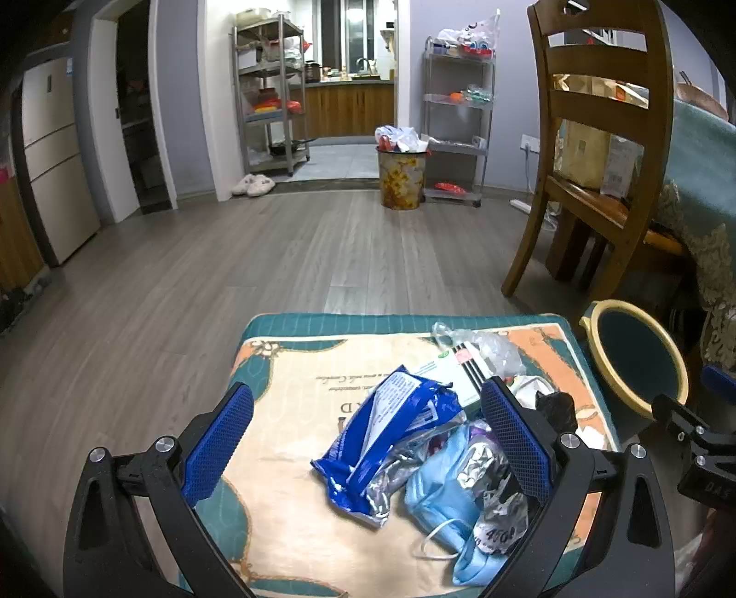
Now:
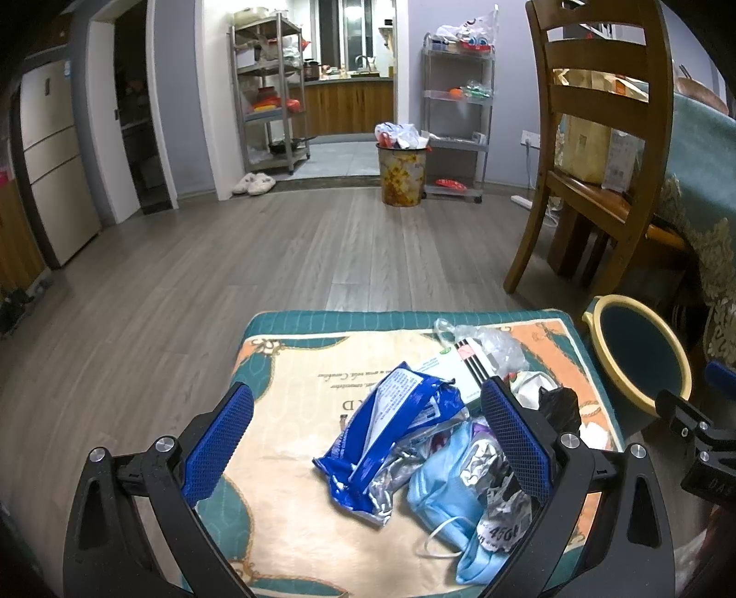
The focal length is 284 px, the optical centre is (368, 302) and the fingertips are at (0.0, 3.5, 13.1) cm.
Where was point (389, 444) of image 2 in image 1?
[387, 446]
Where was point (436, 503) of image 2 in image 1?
[433, 505]
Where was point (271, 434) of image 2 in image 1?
[270, 435]
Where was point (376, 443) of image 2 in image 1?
[374, 445]
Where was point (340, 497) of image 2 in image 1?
[337, 499]
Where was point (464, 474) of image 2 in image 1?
[461, 477]
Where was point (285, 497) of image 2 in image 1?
[284, 497]
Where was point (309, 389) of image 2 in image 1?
[307, 391]
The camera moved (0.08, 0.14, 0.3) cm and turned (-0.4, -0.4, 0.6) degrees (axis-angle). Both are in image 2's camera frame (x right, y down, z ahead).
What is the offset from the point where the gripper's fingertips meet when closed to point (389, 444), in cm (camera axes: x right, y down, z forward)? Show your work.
In image 1: (387, 446)
Lens distortion: small
Corrected for the turn = (387, 446) rotated by (0.4, 0.4, -0.6) degrees = (390, 443)
Parallax in x = 390 − 389 = 1 px, too small to triangulate
Depth ≈ 21.1 cm
Right of the camera ≈ 1.7 cm
Down from the camera ≈ 11.5 cm
Offset = (right, down, depth) − fingertips = (1.7, 11.5, 21.1) − (0.0, 3.5, 13.1) = (1.7, 8.0, 8.0) cm
Would closing now pinch that exact spot? no
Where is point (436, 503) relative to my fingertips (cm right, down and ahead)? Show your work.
In image 1: (433, 505)
Lens distortion: too large to triangulate
Depth ≈ 18.6 cm
Right of the camera ≈ 5.6 cm
Down from the camera ≈ 16.6 cm
Offset = (right, down, depth) − fingertips = (5.6, 16.6, 18.6) − (0.0, 3.5, 13.1) = (5.6, 13.1, 5.5) cm
Would closing now pinch that exact spot? no
